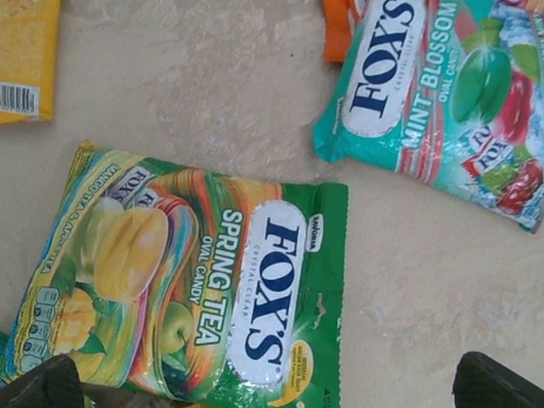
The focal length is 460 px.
Prompt: In the robot's view, is the green Spring Tea packet located at x=207, y=286 narrower than 2.9 inches?
Response: No

Prompt: What 3D move in camera directions (left/right, up/down, forward/back) takes the green Spring Tea packet located at x=207, y=286 to the position of the teal Mint Blossom packet located at x=454, y=92? Roughly is fine.
Response: Right: 5 inches, up: 4 inches and forward: 1 inch

